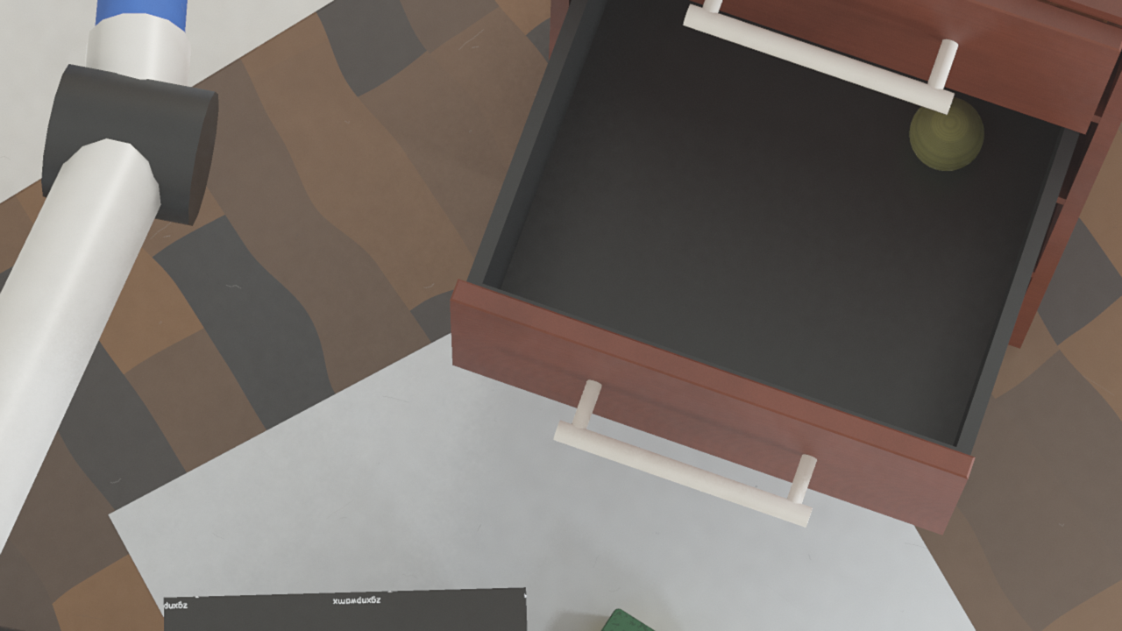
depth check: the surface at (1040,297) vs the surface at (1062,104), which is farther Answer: The surface at (1040,297).
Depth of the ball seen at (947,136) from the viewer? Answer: About 7.7 feet.
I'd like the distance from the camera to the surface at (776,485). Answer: About 8.7 feet.
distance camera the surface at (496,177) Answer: About 8.8 feet.
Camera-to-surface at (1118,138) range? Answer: About 8.9 feet.
